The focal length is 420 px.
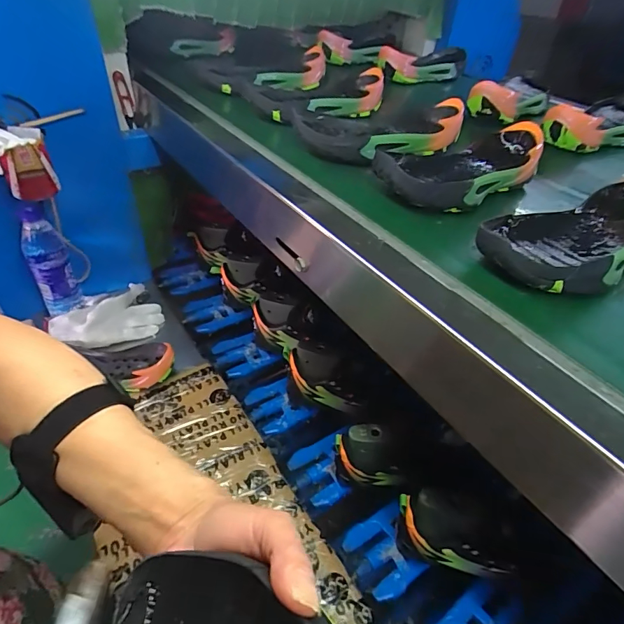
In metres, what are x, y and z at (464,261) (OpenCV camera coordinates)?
(0.136, -0.045, 0.376)

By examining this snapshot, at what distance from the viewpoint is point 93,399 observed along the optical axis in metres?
0.296

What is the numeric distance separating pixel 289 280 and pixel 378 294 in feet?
1.635

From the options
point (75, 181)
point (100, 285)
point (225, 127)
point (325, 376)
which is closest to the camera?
point (225, 127)

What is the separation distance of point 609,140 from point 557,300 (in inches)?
16.88

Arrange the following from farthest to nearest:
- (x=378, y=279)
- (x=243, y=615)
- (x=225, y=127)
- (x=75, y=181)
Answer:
(x=75, y=181) > (x=225, y=127) > (x=378, y=279) > (x=243, y=615)

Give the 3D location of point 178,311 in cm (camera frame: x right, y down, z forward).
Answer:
(-28.2, -0.1, 88.8)

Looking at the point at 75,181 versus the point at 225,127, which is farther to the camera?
the point at 75,181

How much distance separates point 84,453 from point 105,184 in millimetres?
627

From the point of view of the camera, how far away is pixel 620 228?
1.329ft

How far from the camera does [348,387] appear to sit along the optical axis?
66.9cm

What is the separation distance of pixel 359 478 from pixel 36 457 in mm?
425

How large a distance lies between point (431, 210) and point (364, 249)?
0.114 m

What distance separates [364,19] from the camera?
2.917ft

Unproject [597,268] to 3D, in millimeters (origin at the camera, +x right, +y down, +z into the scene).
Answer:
(214, -33, 317)

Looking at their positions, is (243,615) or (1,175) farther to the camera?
(1,175)

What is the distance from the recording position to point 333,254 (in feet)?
1.269

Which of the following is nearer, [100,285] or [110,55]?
[110,55]

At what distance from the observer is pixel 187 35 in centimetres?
82.9

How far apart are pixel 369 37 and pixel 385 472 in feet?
2.989

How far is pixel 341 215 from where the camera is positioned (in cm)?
41.0

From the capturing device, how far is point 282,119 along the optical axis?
591 mm

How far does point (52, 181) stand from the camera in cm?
64.4
